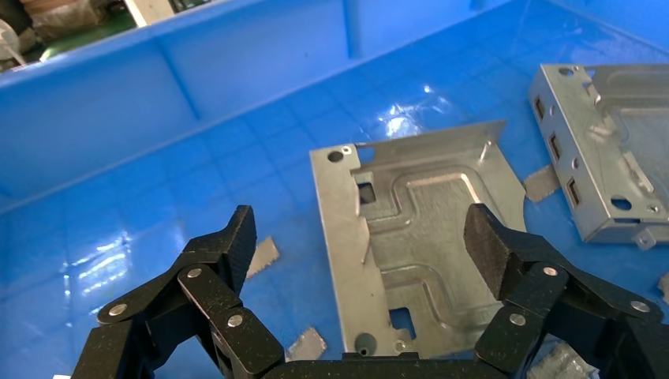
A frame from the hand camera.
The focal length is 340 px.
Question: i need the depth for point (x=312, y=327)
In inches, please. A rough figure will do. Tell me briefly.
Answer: Point (x=312, y=327) lies at roughly 9 inches from the camera.

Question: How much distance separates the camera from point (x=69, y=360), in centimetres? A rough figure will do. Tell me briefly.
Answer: Relative to the camera, point (x=69, y=360) sits at a depth of 24 centimetres.

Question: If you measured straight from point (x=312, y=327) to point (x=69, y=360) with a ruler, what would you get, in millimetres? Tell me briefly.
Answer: The distance of point (x=312, y=327) from point (x=69, y=360) is about 172 millimetres.

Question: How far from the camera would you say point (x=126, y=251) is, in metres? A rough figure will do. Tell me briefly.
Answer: Point (x=126, y=251) appears at a camera distance of 0.29 metres.

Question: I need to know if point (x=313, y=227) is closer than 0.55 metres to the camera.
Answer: yes

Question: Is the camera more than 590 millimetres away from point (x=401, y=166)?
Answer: no

